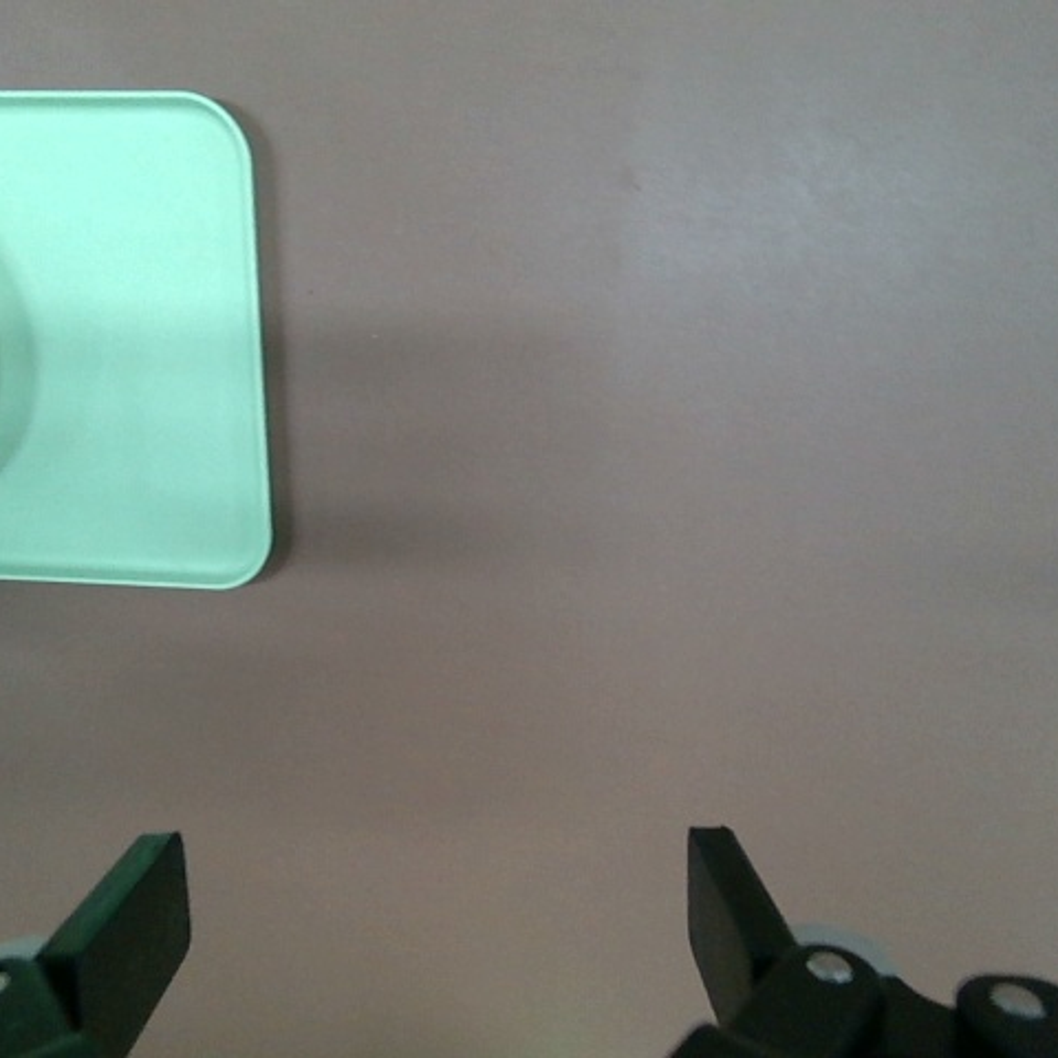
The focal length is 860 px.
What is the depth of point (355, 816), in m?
0.547
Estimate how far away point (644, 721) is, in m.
0.511
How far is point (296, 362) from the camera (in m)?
0.467
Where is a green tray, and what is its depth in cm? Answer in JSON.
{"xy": [89, 214], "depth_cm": 45.0}
